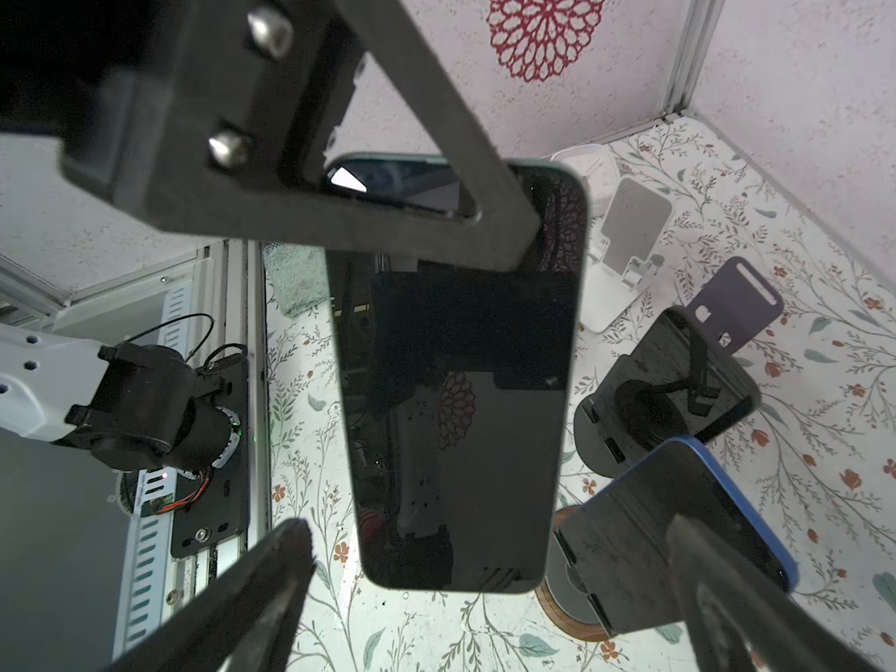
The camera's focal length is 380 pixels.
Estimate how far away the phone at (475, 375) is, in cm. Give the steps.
Real size ≈ 6.9 cm
Opposite edges: (341, 371), (567, 378)
Size in pixels = √((567 − 341)² + (378 − 371)²) = 226 px
Depth = focal length × real size ÷ size in pixels = 380 × 6.9 ÷ 226 = 11.6 cm
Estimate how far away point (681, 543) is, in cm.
9.2
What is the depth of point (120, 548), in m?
0.378
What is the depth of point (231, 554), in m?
0.364
